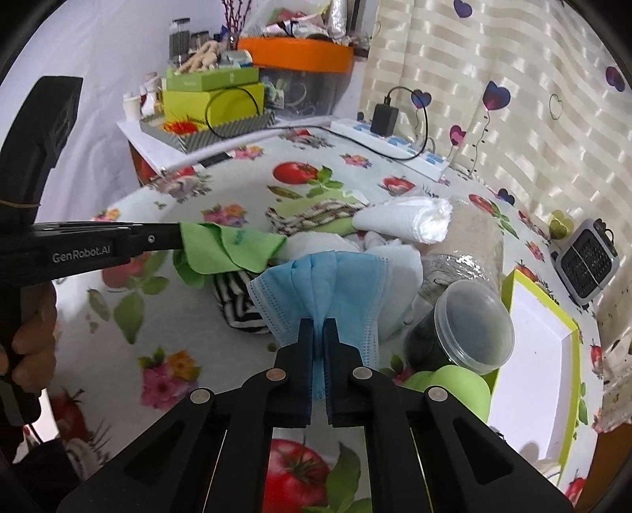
A string stretched from the point at (435, 318) to the point at (320, 338) would measure 3 in.
Out of the point at (410, 339) and the point at (320, 338), the one further from the camera is the point at (410, 339).
distance from the point at (396, 135) to the point at (405, 164) is roughly 6 in
The distance from the camera to the point at (396, 135) is 20 in.
Judging by eye, the point at (138, 158) is 29 in from the camera.
Relative to the camera, the point at (328, 123) sits at a depth of 21 in.
